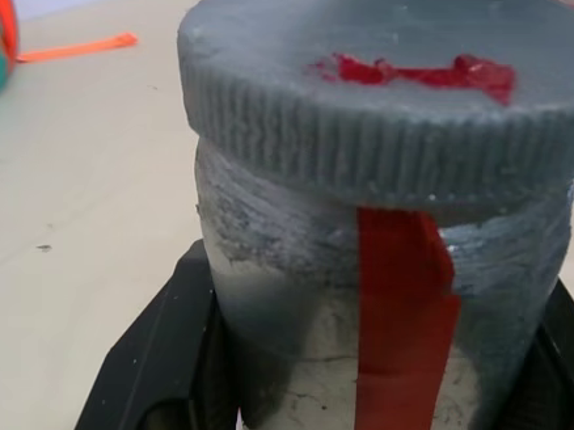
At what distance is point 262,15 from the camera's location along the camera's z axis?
2.42 inches

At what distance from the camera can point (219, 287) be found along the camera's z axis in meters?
0.07

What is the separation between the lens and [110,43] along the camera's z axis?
0.55 metres

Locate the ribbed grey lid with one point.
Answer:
[405,66]

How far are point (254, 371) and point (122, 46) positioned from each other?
55.8 centimetres

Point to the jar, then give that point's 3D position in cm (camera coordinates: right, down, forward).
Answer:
(328, 328), at (0.5, 1.2, 5.6)

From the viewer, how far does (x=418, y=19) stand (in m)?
0.06

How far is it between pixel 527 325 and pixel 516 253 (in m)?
0.01

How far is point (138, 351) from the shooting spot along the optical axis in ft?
0.21

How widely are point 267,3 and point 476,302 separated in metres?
0.04

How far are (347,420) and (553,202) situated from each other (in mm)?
35

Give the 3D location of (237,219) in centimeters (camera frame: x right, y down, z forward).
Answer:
(-0.5, 0.0, 5.6)

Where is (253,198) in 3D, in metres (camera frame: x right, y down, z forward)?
(-0.003, -0.002, 0.054)

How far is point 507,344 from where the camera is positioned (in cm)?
5.9

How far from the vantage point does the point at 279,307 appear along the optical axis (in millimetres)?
58

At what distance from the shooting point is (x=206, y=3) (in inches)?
2.58
